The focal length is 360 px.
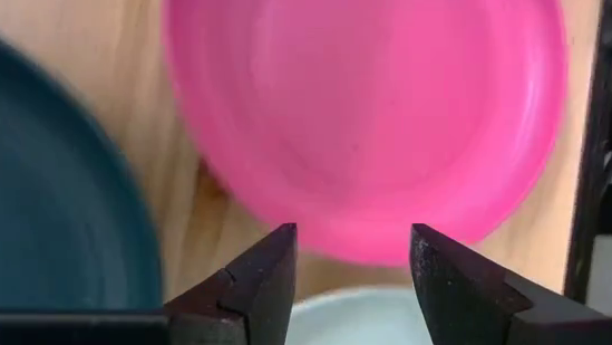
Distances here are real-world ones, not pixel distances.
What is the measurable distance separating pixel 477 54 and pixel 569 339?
0.189 metres

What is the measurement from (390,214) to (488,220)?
5.6 cm

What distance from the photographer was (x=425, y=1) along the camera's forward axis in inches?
7.50

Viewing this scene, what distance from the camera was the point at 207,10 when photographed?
15.8 centimetres

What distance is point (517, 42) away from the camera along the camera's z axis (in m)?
0.205

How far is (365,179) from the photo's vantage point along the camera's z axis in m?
0.181

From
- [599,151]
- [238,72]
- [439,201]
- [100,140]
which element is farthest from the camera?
[599,151]

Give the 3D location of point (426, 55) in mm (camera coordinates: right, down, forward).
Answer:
(65, -63, 190)

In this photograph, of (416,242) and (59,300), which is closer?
(416,242)

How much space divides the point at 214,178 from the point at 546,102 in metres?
0.190

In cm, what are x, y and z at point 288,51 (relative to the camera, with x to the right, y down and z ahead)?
(-0.8, -5.7, 17.1)

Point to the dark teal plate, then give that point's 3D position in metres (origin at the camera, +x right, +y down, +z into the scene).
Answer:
(45, 197), at (-0.098, 0.009, 0.140)

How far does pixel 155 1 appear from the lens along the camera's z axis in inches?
6.18

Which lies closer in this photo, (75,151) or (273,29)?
(75,151)

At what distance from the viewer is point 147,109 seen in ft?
0.512

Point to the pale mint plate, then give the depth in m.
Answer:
(350,331), 0.176 m

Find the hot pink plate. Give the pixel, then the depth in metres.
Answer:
[368,96], 0.182 metres

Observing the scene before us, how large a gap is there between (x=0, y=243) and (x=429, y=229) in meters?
0.153

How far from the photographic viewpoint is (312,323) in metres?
0.166

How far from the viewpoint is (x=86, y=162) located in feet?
0.462
